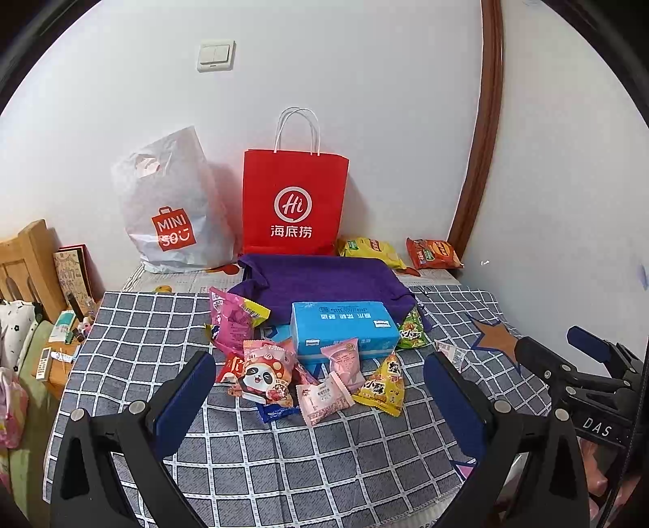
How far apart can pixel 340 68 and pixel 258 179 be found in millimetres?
360

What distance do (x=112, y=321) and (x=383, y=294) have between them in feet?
1.846

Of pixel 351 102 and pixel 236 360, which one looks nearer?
pixel 236 360

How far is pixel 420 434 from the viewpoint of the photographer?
0.265 m

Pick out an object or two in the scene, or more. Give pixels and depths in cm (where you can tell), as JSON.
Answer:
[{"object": "red paper bag", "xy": [293, 202], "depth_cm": 53.9}, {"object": "panda packet", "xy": [266, 375], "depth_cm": 27.6}, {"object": "blue tissue box", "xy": [345, 327], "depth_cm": 35.5}, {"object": "checked cloth", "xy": [283, 454], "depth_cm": 23.1}, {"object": "cluttered side table", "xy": [61, 345]}, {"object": "white plastic bag", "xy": [170, 211], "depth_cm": 43.9}]

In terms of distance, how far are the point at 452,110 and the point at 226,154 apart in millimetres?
667

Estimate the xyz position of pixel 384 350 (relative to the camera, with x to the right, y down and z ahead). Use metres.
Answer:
(0.101, 0.105, 0.371)

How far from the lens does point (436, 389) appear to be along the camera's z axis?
89 mm

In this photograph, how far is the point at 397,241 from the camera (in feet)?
2.539

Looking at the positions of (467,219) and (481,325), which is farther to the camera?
(467,219)

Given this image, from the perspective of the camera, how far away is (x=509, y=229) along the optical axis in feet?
1.882

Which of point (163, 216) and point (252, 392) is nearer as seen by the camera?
point (252, 392)

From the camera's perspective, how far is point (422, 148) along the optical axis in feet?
2.011

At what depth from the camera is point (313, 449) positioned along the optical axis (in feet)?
0.792

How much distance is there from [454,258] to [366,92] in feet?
1.865

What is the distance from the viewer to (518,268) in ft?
1.807

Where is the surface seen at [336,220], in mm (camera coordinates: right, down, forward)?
(39, -146, 575)

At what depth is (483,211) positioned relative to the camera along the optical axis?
672 mm
